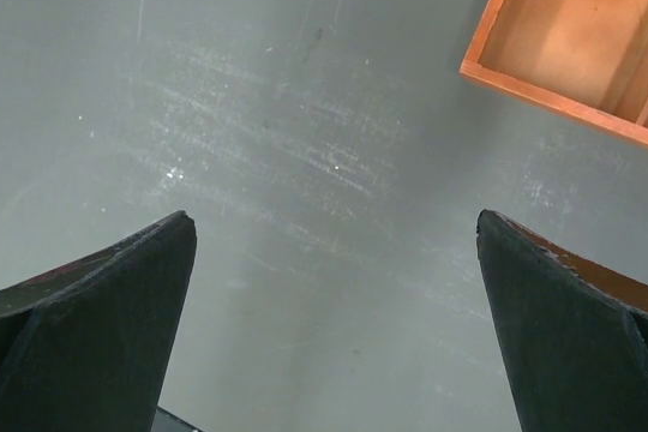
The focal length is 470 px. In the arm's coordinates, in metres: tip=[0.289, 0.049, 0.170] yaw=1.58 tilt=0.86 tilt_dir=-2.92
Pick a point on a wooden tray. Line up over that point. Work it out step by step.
Wooden tray: at (605, 28)
Going straight down, the gripper lands at: (397, 181)
Offset right in the image ≈ 0.118 m
Offset up in the image ≈ 0.090 m
Image right, in the arm's axes = (cos(yaw), sin(yaw)) = (cos(1.58), sin(1.58)) = (-0.009, 1.000)
Image up, in the arm's axes = (-sin(yaw), cos(yaw)) = (-1.000, -0.009)
Move = offset right * image right + offset up * image up = 0.118 * (-0.009, 1.000) + 0.090 * (-1.000, -0.009) = (-0.091, 0.117) m
New position = tip + move = (0.289, 0.049) + (-0.091, 0.117) = (0.198, 0.166) m
Length of the move = sqrt((-0.091)^2 + 0.117^2) = 0.148 m
Lined up already (within 0.02 m)? 0.148 >= 0.02, so no
